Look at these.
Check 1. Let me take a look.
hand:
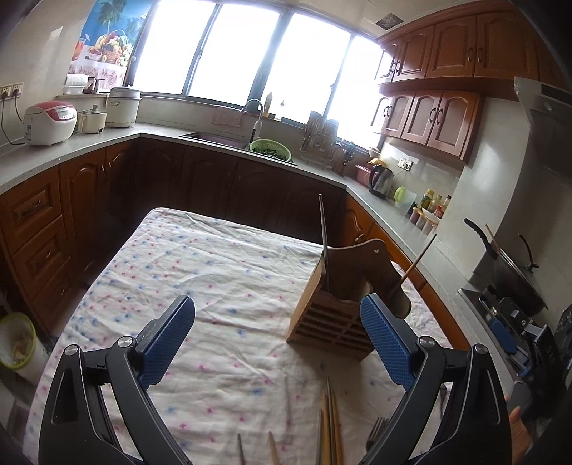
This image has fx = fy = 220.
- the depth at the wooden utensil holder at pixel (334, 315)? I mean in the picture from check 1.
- around 27.7 centimetres
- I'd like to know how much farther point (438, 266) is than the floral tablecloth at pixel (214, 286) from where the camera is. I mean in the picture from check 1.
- around 29.5 centimetres
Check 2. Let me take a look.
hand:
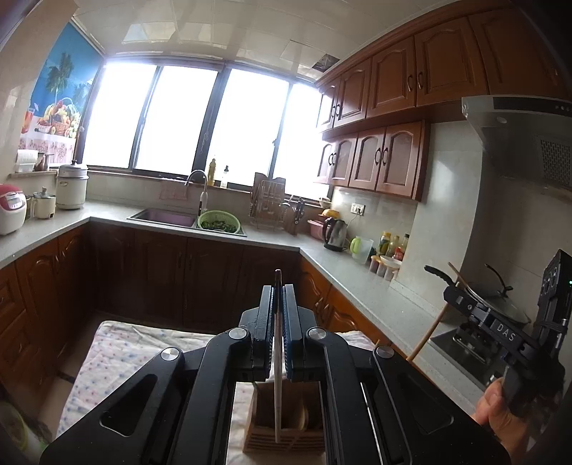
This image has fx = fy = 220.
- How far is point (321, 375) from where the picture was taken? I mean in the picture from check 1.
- around 27.4 centimetres
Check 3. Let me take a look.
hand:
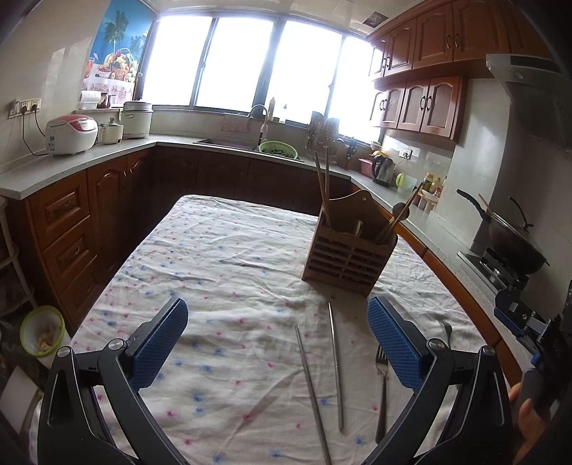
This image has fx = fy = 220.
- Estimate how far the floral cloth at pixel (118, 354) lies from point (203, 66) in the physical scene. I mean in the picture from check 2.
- around 224.5 centimetres
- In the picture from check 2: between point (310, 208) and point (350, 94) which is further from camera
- point (310, 208)
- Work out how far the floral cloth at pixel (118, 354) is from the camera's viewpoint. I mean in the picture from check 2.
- around 34.7 centimetres
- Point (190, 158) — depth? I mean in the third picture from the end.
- around 125.2 centimetres
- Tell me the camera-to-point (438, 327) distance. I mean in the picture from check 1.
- around 43.0 centimetres
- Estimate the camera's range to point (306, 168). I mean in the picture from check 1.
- around 142.8 centimetres
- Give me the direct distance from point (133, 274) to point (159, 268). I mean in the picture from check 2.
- around 20.0 centimetres
